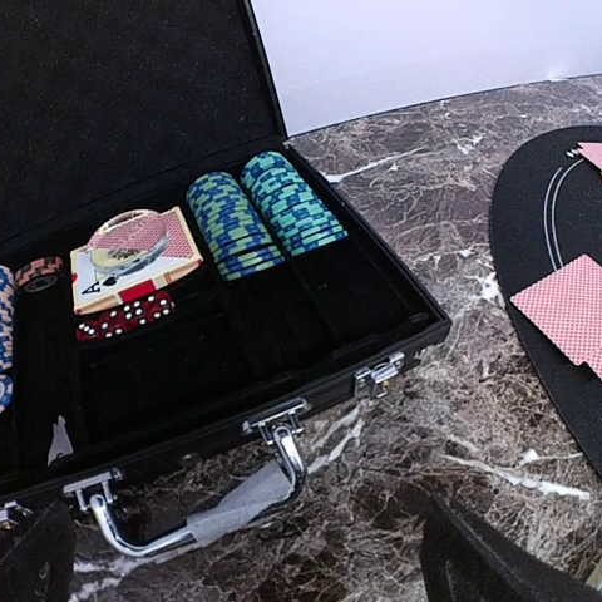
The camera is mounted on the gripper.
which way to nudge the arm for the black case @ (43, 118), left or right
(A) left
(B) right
(A)
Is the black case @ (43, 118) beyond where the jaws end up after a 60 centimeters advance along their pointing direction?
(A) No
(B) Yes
(A)
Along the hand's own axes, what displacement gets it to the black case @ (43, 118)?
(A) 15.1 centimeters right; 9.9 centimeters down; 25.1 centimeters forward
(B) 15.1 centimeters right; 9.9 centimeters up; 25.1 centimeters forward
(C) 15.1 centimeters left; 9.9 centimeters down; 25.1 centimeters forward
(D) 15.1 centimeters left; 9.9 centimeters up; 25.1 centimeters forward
(D)
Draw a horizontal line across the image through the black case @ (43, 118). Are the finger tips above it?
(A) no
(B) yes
(A)
